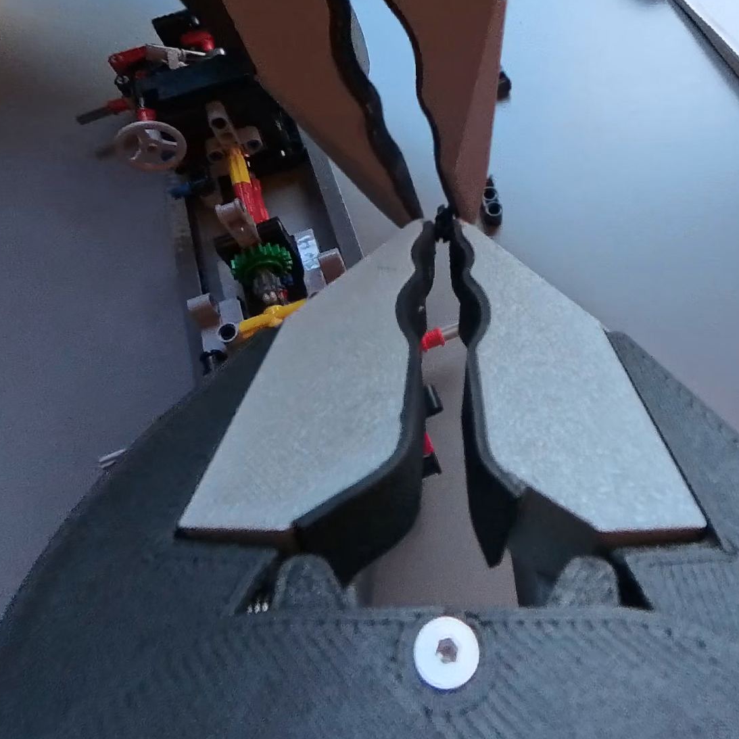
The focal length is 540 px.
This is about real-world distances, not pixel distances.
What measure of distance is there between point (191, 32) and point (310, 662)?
0.941 ft

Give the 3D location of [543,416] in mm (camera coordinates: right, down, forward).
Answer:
(26, 6, 78)

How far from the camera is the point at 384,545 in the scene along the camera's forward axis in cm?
7.9

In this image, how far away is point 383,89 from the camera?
0.842ft

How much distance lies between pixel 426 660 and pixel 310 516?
0.02 metres

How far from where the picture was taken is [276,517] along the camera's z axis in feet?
0.23

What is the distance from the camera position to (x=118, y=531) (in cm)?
7.3

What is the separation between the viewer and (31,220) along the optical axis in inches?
10.41

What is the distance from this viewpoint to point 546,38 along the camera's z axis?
249 mm

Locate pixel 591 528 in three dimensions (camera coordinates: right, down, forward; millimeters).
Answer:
(27, 18, 65)

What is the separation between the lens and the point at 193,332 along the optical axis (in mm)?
228

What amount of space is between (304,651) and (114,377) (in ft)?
0.65

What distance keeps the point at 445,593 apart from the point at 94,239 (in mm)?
207

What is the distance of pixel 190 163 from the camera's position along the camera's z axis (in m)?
0.23

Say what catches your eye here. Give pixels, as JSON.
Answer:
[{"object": "brick chassis", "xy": [230, 191]}]
